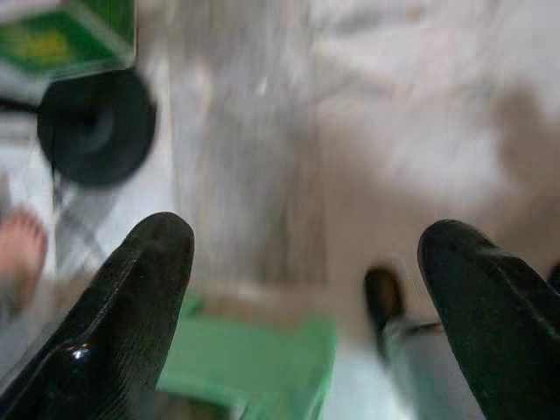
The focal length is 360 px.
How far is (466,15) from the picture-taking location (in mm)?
641

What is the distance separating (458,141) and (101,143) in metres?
0.721

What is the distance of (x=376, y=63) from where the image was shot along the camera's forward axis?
0.670 m

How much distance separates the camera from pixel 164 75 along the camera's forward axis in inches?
29.99

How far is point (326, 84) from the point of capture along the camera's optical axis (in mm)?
688

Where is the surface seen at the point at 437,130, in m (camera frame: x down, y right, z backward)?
(-0.147, 0.283, -0.651)

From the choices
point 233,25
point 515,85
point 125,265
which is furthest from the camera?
point 233,25

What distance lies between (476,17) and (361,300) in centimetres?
55.5

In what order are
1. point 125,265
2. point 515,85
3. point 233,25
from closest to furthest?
point 125,265, point 515,85, point 233,25

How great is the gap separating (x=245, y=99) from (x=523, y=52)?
1.679 ft

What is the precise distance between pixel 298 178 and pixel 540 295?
640 mm

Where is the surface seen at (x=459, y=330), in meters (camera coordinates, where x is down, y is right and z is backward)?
(0.028, 0.041, -0.083)

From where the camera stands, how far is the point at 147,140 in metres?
0.755

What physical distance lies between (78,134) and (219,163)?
33.3 centimetres

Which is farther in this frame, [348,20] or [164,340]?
[348,20]

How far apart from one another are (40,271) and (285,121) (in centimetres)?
66.8

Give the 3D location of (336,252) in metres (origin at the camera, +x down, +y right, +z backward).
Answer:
(0.079, 0.102, -0.687)

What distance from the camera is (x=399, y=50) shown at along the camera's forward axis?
66.2 centimetres

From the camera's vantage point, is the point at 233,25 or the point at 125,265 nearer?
the point at 125,265

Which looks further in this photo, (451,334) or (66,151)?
(66,151)

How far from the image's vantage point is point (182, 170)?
29.70 inches

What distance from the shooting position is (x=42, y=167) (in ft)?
2.733

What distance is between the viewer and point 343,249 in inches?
26.93
